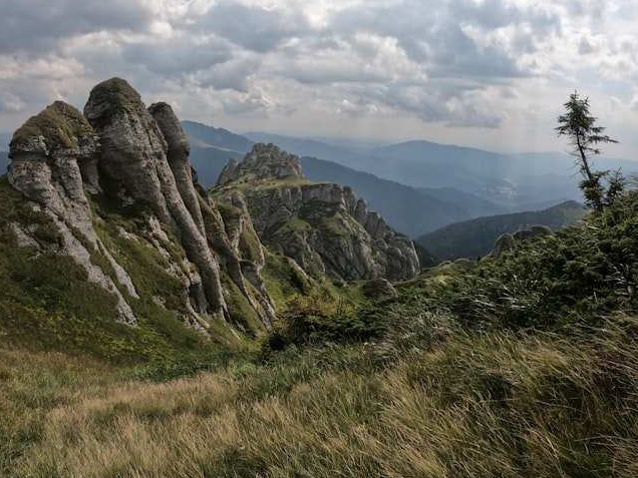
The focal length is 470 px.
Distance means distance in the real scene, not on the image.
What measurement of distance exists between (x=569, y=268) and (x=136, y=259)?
149 ft

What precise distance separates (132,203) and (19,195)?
14.8 meters

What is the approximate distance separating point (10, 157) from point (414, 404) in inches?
1910

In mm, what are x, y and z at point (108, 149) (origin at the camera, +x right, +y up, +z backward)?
(-24411, 10328, -51275)

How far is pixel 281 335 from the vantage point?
15.9m

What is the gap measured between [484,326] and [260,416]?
3.65m

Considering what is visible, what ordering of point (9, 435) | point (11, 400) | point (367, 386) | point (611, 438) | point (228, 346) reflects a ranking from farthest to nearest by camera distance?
point (228, 346), point (11, 400), point (9, 435), point (367, 386), point (611, 438)

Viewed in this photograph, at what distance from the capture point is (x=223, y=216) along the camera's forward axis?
75.7m

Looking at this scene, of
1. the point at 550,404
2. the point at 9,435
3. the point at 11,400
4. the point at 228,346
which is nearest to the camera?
the point at 550,404

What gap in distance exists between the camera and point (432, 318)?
8.46m

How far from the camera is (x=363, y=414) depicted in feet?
19.4

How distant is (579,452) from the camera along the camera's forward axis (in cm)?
391

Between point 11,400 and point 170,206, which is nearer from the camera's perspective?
point 11,400

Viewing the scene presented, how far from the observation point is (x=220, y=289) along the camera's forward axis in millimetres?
59141

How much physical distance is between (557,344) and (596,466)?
216cm

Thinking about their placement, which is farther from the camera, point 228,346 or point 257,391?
point 228,346

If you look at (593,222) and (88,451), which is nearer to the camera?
(88,451)

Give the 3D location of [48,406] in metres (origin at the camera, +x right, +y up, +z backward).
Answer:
(-7.43, -4.56, -12.49)

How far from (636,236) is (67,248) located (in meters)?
40.8

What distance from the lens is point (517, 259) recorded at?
9245 mm

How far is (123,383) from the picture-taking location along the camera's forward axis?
16535 mm

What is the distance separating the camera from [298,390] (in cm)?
759

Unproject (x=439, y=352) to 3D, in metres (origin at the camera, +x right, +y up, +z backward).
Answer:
(1.64, -1.55, -6.76)
